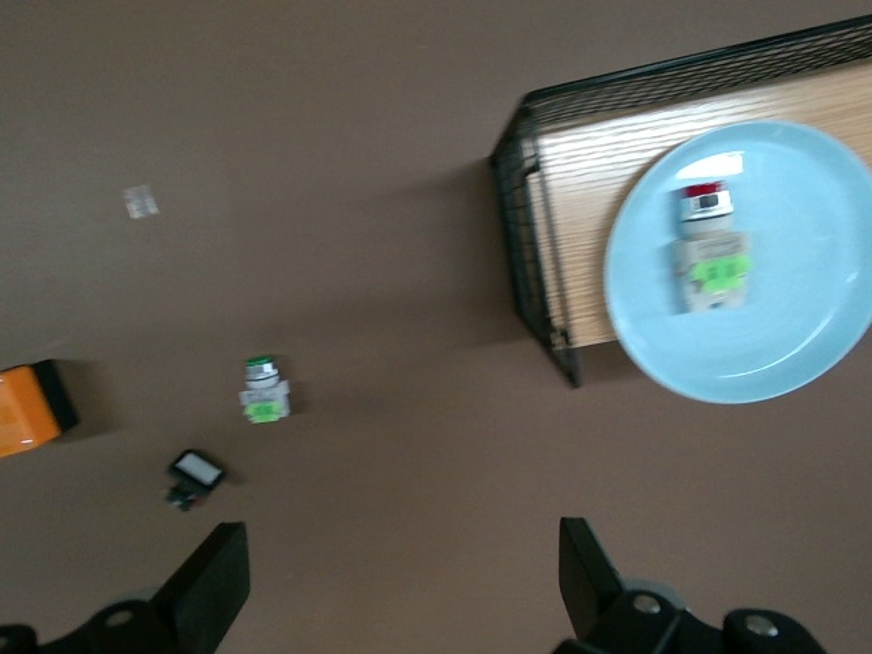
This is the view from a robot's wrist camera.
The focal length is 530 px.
(1) From the wrist camera view, how far is the plate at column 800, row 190 from the fingertips, in cm? Tell me briefly.
Solution: roughly 35.1 centimeters
